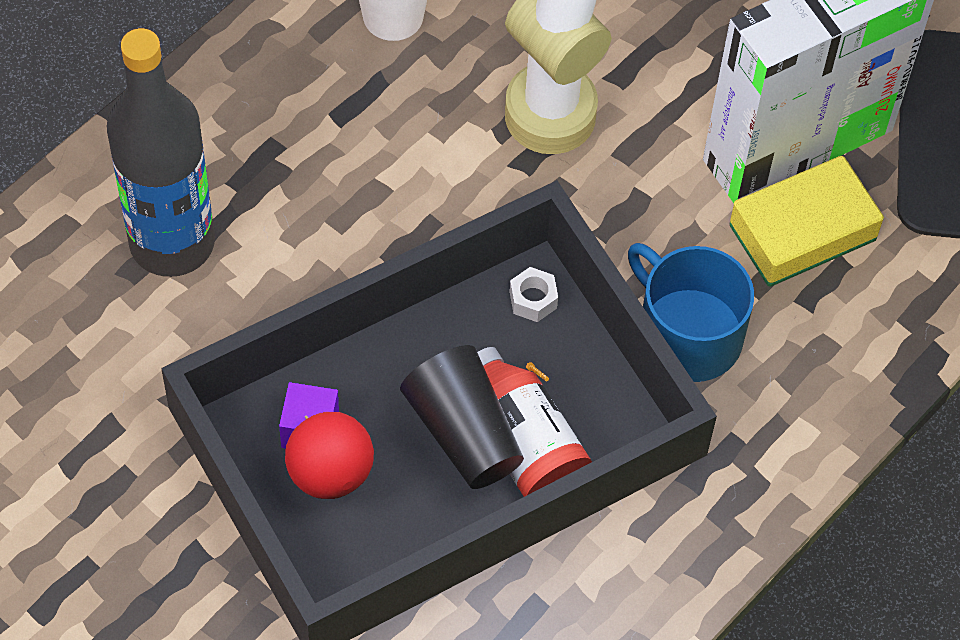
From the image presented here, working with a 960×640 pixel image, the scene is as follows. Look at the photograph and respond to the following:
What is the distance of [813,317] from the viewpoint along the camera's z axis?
219.3 cm

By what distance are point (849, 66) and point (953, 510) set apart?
918 mm

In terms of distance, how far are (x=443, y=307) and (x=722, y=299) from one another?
24.4cm

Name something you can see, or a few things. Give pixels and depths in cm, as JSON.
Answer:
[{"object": "nut", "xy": [537, 282], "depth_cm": 218.6}, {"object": "bottle", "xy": [159, 165], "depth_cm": 203.5}]

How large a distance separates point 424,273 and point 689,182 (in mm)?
274

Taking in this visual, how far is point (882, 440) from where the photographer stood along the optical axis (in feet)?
7.012

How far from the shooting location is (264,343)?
2.097 m

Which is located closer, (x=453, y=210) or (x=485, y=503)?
(x=485, y=503)

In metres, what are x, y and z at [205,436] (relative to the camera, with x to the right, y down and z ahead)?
(-0.224, 0.095, 2.039)

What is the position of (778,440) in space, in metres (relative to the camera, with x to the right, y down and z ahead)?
(0.255, 0.103, 2.135)

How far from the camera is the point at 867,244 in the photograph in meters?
2.228

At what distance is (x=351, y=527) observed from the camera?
208.2 cm

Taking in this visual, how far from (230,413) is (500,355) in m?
0.238

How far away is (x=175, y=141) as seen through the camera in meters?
2.026

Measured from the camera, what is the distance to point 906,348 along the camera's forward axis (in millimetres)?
2180

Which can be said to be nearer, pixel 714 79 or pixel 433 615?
pixel 433 615

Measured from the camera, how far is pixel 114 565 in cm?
206.4

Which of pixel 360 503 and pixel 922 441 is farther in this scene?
pixel 922 441
